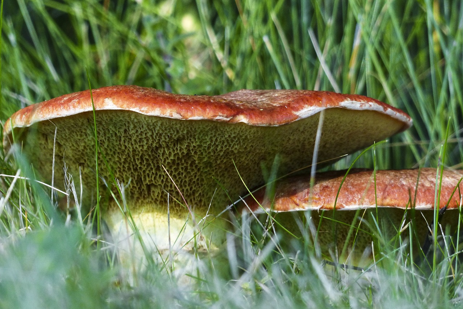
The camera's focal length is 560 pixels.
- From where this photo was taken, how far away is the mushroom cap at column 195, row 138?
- 15.4 centimetres
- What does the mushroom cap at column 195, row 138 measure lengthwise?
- 11.5 centimetres
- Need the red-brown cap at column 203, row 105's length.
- 10.5 centimetres
